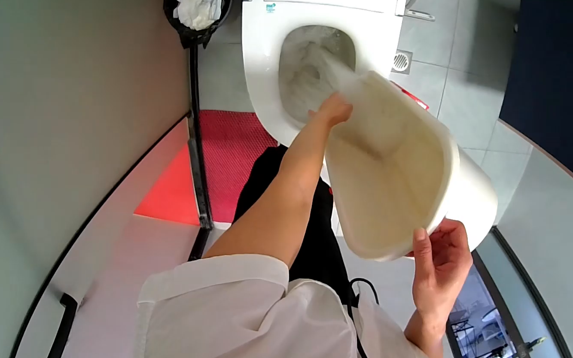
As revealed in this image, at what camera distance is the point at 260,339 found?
175 mm

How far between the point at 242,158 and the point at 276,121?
1.985 feet

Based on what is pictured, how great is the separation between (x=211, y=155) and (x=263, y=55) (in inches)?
28.95

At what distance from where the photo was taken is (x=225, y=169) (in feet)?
4.30

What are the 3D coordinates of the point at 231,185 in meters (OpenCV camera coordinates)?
(-0.286, 0.038, 1.372)

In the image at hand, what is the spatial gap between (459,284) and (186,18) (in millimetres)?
951

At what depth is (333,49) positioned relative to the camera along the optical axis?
0.71m

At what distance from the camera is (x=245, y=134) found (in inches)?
47.66

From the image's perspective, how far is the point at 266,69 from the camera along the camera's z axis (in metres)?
0.65

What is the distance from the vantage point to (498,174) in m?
1.25

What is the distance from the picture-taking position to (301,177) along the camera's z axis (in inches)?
13.51

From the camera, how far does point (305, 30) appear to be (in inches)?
26.19

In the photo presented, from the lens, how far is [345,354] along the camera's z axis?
20.2 cm

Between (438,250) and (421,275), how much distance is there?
0.05m

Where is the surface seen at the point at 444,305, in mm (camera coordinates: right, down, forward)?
(167, 145, 230)

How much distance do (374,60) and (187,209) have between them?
115.9 centimetres

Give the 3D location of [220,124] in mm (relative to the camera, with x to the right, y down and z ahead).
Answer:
(-305, -245, 1174)

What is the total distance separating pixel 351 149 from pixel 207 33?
0.55m
